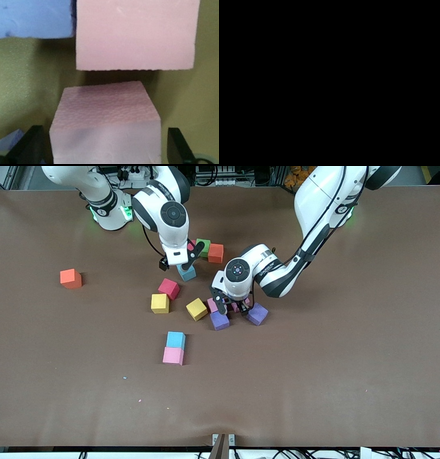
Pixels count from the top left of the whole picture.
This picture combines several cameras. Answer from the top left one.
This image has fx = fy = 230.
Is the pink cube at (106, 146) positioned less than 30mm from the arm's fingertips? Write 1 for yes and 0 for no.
0
